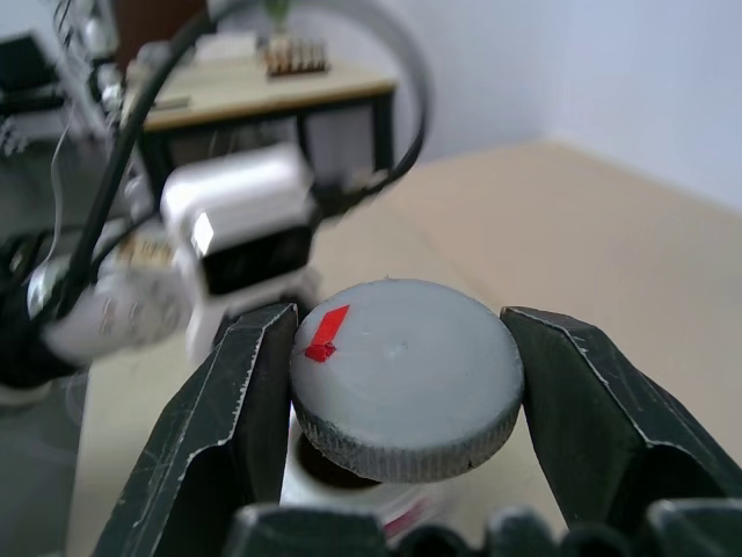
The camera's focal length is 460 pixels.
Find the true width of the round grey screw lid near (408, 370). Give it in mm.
44
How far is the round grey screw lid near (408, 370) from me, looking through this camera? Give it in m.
0.087
